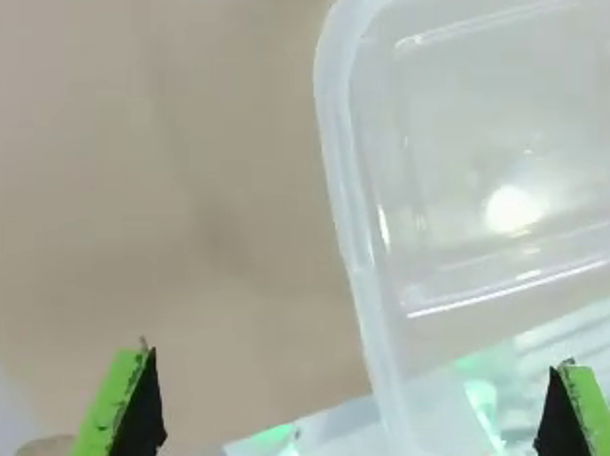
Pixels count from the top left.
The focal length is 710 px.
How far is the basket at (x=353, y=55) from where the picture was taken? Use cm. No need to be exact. 29cm
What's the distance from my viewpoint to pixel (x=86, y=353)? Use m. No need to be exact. 0.33m
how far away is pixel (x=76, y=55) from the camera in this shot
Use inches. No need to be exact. 11in
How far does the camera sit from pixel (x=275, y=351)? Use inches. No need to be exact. 13in
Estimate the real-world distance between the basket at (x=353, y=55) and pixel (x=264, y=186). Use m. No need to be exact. 0.07m
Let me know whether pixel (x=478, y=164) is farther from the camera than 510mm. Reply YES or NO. NO
